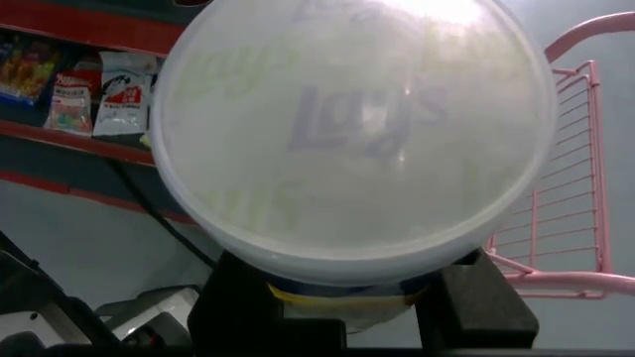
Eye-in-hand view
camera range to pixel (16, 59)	85.7 cm.
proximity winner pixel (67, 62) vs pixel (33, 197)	Pixel (67, 62).
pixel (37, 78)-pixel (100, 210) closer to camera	Pixel (37, 78).
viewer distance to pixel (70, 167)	121.5 cm.
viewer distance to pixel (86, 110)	80.1 cm.
